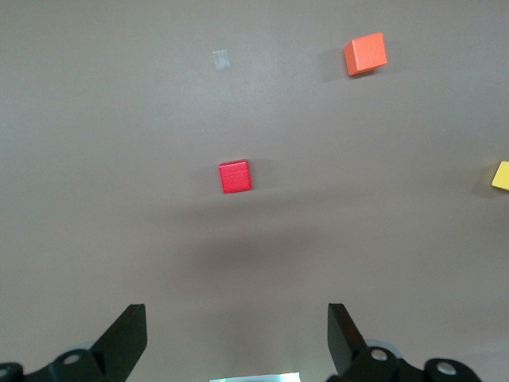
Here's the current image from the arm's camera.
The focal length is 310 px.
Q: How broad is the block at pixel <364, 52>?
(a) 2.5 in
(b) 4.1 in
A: a
